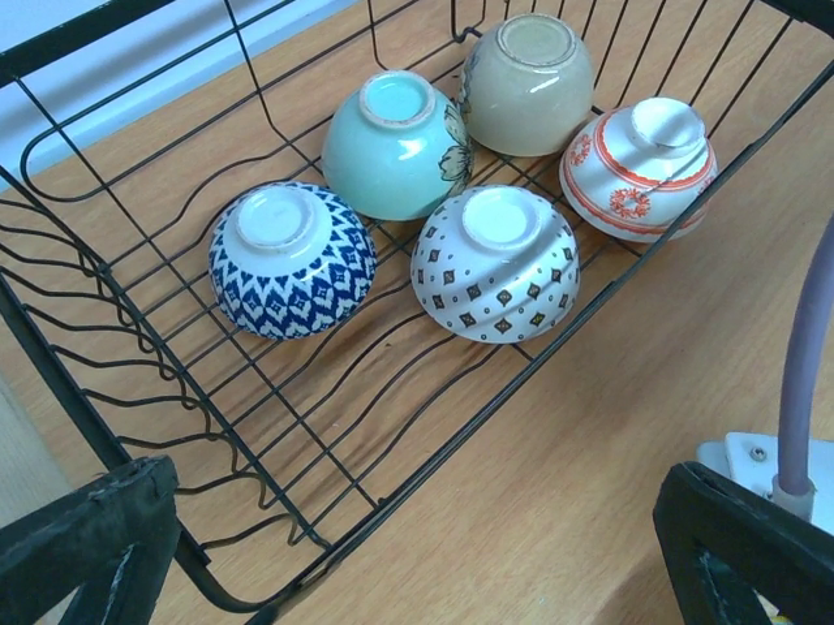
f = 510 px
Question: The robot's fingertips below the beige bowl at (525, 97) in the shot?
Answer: yes

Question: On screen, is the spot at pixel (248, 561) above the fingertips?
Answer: no

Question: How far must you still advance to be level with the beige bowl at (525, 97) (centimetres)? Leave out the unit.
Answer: 33.2

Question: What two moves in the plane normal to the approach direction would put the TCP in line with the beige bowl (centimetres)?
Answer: 7.7 to the right / 4.9 up

